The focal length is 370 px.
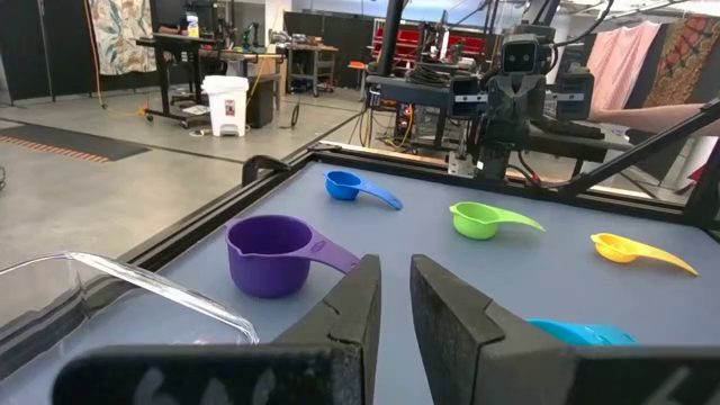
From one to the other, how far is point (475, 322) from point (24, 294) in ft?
1.16

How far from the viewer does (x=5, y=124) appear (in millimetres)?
3498

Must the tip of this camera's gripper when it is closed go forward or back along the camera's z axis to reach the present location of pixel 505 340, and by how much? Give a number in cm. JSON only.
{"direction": "back", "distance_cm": 5.1}

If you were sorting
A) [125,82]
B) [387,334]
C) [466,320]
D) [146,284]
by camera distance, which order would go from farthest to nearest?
[125,82]
[387,334]
[146,284]
[466,320]

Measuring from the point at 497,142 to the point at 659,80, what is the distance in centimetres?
474.8

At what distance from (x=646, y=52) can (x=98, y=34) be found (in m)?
6.66

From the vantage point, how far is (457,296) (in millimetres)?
76

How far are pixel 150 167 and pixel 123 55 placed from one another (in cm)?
304.7

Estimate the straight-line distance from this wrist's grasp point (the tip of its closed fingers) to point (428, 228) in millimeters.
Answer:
436

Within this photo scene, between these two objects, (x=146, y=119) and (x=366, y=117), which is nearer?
(x=366, y=117)

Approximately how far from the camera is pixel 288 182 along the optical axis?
2.106ft

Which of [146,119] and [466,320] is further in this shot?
[146,119]

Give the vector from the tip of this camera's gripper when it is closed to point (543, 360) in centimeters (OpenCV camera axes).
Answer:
(1.1, -0.1, -6.8)

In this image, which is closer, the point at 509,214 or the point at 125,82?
the point at 509,214

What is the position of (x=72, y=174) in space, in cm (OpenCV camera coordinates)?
(-209.8, -22.3, 259.9)

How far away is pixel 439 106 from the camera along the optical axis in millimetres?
1104

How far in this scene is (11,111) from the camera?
391.9 centimetres

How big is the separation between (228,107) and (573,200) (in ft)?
12.68

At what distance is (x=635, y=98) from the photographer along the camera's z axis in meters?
4.34

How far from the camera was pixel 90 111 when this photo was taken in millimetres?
4270

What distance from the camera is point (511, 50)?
504 millimetres

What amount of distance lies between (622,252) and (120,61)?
6.01 meters

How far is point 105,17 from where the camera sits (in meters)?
4.55

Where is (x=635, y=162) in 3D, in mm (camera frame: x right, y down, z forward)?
(494, -79, 655)

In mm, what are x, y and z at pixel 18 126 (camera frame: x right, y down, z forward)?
(-3355, -772, 3510)

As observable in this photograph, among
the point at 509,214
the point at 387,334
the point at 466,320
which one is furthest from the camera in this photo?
the point at 509,214

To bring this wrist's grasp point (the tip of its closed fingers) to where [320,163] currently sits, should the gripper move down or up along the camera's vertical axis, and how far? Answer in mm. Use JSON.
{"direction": "up", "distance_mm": 107}
